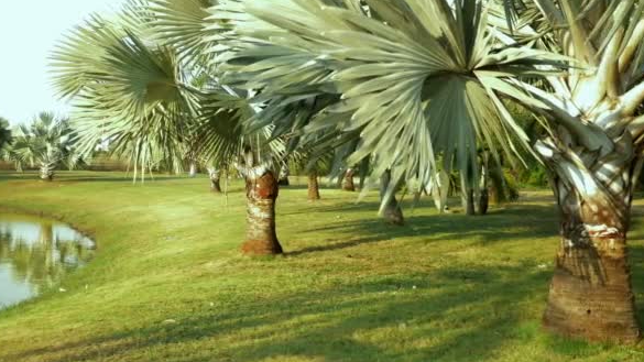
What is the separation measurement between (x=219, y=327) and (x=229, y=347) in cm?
95

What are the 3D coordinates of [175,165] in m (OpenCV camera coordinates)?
(-2.98, -0.31, 14.78)

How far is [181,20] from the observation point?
40.1ft

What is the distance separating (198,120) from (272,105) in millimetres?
5792

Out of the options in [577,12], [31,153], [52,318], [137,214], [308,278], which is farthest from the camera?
[31,153]

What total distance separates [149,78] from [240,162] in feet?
12.1

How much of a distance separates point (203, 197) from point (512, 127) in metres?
32.1

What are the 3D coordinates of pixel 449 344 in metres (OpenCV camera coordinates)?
(1.33, 1.71, 7.56)

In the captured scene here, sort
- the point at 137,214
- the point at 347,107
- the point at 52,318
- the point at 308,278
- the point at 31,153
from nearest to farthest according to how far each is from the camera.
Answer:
the point at 347,107, the point at 52,318, the point at 308,278, the point at 137,214, the point at 31,153

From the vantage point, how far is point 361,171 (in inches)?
268

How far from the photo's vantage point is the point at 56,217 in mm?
34610

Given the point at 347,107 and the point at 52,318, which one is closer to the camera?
the point at 347,107

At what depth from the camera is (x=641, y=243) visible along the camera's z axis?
16752 mm

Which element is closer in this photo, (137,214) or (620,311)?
(620,311)

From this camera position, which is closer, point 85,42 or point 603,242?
point 603,242

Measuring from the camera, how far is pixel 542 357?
710 cm

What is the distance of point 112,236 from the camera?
84.5 ft

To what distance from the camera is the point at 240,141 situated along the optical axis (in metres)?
13.0

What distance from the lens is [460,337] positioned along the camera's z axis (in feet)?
25.8

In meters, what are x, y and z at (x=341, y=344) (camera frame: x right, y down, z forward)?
(0.21, 1.72, 7.57)

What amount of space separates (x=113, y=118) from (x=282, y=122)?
16.7 feet

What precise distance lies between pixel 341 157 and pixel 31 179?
48.1m

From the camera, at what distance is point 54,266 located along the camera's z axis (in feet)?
65.9
